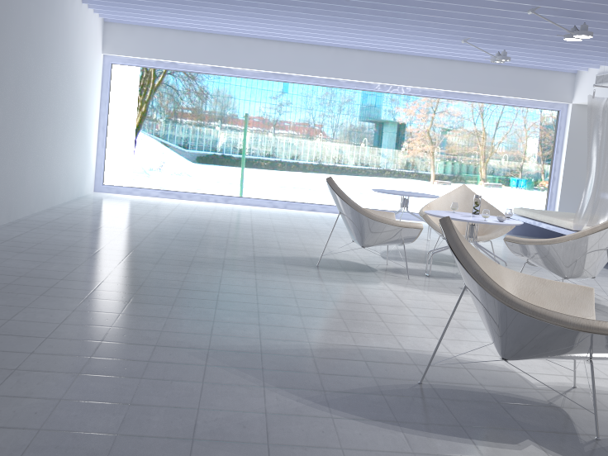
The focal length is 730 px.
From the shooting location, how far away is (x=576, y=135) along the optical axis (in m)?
11.1

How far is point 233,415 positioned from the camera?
8.83ft

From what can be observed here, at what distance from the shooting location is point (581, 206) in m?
8.39

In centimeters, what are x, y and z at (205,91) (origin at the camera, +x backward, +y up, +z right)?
(-1233, 231, -167)

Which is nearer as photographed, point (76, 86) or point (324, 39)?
point (76, 86)

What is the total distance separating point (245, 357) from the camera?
135 inches

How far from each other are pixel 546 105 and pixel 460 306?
7.04m

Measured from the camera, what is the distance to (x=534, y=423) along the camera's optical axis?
9.61 feet

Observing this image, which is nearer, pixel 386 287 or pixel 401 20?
pixel 386 287

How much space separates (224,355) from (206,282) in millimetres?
1652

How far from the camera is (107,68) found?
10585 mm

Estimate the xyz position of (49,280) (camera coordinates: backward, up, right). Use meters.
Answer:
(-4.61, -0.33, -1.60)

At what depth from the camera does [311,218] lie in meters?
10.0

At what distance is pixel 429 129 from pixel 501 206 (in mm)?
1878

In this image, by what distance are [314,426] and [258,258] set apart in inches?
143

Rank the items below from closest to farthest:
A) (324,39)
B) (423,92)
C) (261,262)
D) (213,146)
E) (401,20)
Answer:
(261,262)
(401,20)
(324,39)
(423,92)
(213,146)

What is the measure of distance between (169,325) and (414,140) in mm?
9487

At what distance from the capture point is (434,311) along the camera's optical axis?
15.9 feet

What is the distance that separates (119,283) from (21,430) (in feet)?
7.78

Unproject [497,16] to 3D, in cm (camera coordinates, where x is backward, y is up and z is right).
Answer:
(-728, 212, 194)

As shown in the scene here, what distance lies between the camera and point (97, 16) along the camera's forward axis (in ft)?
32.4

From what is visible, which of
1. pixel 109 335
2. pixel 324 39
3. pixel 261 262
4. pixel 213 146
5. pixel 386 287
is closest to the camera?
pixel 109 335

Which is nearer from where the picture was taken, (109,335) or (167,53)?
(109,335)
